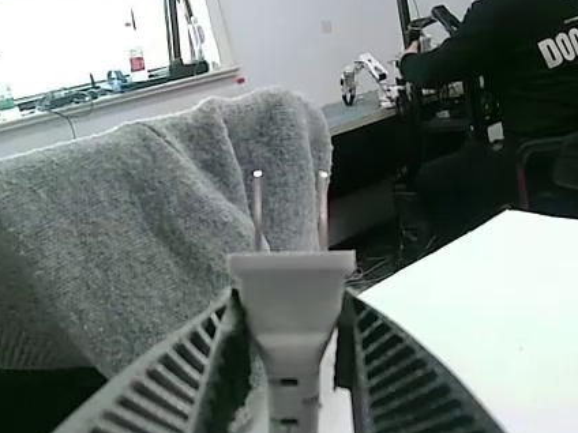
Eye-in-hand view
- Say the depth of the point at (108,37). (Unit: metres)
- About 2.90 meters
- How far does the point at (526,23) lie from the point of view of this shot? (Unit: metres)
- About 1.60 meters
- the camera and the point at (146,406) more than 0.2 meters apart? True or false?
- False
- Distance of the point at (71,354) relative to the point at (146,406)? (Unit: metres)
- About 0.35 meters
